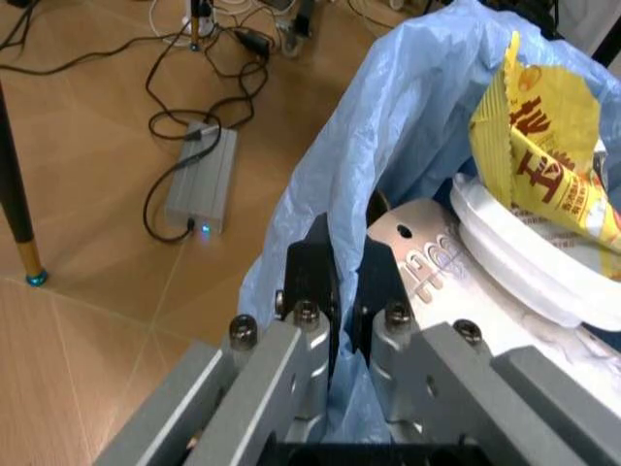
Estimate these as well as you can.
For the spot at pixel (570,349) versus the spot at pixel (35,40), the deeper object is the spot at pixel (35,40).
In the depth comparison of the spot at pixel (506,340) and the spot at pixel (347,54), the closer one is the spot at pixel (506,340).
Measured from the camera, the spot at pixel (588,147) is 5.0 inches away.
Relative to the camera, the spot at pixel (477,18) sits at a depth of 4.7 inches.
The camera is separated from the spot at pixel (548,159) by 4.8 inches.
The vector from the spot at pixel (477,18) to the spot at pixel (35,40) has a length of 49.9 inches.
